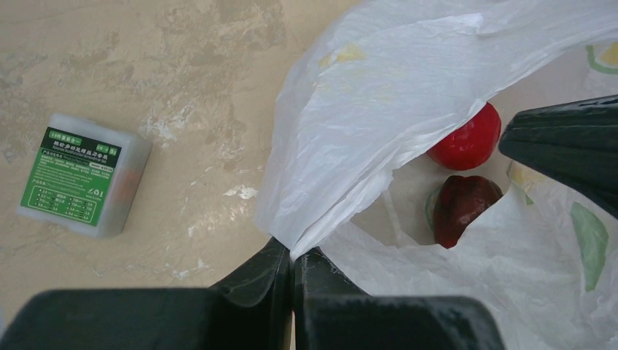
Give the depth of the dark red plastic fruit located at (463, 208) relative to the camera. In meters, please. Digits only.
0.292
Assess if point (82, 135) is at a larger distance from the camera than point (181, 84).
No
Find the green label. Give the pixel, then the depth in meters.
(84, 175), 0.299 m
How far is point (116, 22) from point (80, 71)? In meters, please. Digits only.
0.069
